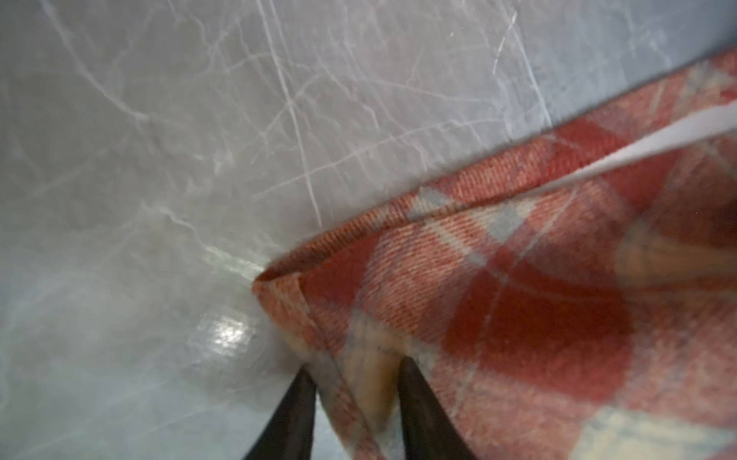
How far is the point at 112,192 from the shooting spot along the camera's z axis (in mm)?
86

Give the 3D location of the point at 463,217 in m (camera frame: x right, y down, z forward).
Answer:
(0.039, -0.003, 0.098)

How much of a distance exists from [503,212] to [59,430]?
178 millimetres

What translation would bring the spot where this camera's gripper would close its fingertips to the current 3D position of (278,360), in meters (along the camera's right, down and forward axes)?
(-0.031, -0.002, 0.006)

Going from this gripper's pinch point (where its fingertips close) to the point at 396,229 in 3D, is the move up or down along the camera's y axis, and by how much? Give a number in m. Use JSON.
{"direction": "up", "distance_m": 0.050}

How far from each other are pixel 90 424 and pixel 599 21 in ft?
0.793

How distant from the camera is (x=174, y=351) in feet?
0.309

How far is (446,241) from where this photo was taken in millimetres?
97

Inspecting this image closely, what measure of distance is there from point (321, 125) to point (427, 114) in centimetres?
4.0

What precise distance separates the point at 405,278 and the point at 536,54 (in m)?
0.098

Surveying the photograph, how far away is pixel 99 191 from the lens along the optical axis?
0.086 metres

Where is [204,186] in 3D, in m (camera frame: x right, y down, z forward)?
(-0.054, -0.013, 0.090)

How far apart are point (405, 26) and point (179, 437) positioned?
166 millimetres

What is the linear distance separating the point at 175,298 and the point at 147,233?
2.3cm

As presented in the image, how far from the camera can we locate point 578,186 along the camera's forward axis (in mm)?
103

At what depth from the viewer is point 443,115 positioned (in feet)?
0.325

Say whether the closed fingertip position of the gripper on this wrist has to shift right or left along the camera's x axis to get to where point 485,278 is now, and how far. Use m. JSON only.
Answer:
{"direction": "right", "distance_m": 0.050}

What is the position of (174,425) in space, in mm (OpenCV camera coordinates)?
(-70, 70, 97)

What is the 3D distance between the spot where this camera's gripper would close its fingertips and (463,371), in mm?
40

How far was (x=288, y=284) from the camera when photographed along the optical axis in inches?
3.43

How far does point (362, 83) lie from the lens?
0.094 meters

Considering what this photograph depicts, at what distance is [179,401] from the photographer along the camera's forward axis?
0.316ft
